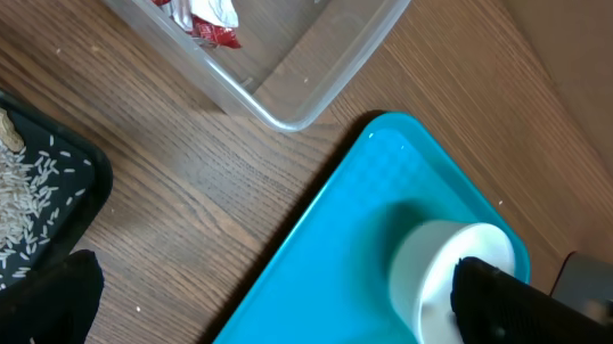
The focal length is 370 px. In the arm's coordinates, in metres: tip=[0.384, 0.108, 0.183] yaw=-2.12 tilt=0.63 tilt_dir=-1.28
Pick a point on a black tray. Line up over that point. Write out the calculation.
Black tray: pixel (90, 178)
Where the gripper would land: (161, 183)
Offset right in the image ≈ -0.046 m
Offset up in the image ≈ 0.006 m
Image right, in the arm's axes = (cos(yaw), sin(yaw)) = (cos(-2.12), sin(-2.12)) = (-0.522, -0.853)
Image up, in the arm's axes = (-sin(yaw), cos(yaw)) = (0.853, -0.522)
Move = offset right * image right + offset up * image up = -0.046 * (-0.522, -0.853) + 0.006 * (0.853, -0.522) = (0.029, 0.036) m
Target = tip + move = (0.384, 0.108) + (0.029, 0.036) = (0.413, 0.144) m
Length of the move = sqrt(0.029^2 + 0.036^2) = 0.046 m
Lined up already (within 0.02 m)? 0.046 >= 0.02, so no
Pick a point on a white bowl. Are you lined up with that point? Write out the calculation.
White bowl: pixel (442, 242)
Where the gripper would land: (161, 183)
Offset right in the image ≈ 0.230 m
Offset up in the image ≈ -0.054 m
Image right, in the arm's axes = (cos(yaw), sin(yaw)) = (cos(-2.12), sin(-2.12)) = (-0.522, -0.853)
Image up, in the arm's axes = (-sin(yaw), cos(yaw)) = (0.853, -0.522)
Move = offset right * image right + offset up * image up = 0.230 * (-0.522, -0.853) + (-0.054) * (0.853, -0.522) = (-0.166, -0.168) m
Target = tip + move = (0.384, 0.108) + (-0.166, -0.168) = (0.218, -0.060) m
Length of the move = sqrt((-0.166)^2 + (-0.168)^2) = 0.236 m
Lined up (within 0.02 m)? 0.236 >= 0.02, so no
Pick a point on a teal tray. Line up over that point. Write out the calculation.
Teal tray: pixel (397, 186)
Where the gripper would land: (161, 183)
Offset right in the image ≈ 0.219 m
Offset up in the image ≈ -0.010 m
Image right, in the arm's axes = (cos(yaw), sin(yaw)) = (cos(-2.12), sin(-2.12)) = (-0.522, -0.853)
Image up, in the arm's axes = (-sin(yaw), cos(yaw)) = (0.853, -0.522)
Move = offset right * image right + offset up * image up = 0.219 * (-0.522, -0.853) + (-0.010) * (0.853, -0.522) = (-0.123, -0.182) m
Target = tip + move = (0.384, 0.108) + (-0.123, -0.182) = (0.261, -0.074) m
Length of the move = sqrt((-0.123)^2 + (-0.182)^2) = 0.220 m
Lined up already (within 0.02 m)? 0.220 >= 0.02, so no
